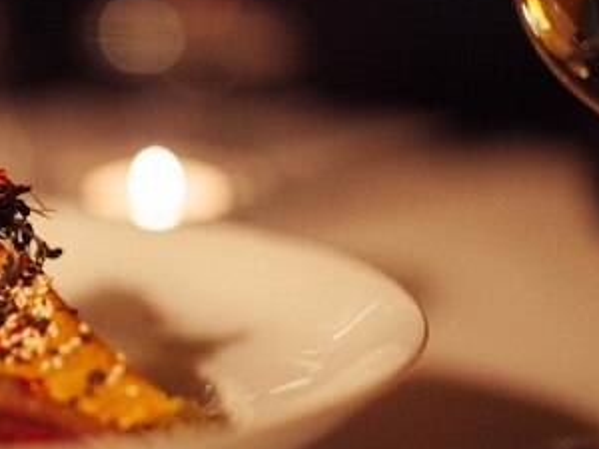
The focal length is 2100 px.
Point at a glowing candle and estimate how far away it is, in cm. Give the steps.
Position in the image: (158, 190)
Edges: (82, 188), (234, 194)
Span in pixels = √((234 − 82)² + (194 − 188)²) = 152 px
Physical span ≈ 5.5 cm
Distance from the camera = focal length × physical span / span in pixels = 2100 × 5.5 / 152 = 76.0 cm
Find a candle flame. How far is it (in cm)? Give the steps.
Position in the image: (156, 190)
Edges: (154, 146), (158, 230)
Span in pixels = √((158 − 154)² + (230 − 146)²) = 84 px
Physical span ≈ 3.0 cm
Distance from the camera = focal length × physical span / span in pixels = 2100 × 3.0 / 84 = 75.0 cm
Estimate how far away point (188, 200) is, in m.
0.75
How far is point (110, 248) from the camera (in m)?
0.57
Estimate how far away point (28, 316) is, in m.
0.49
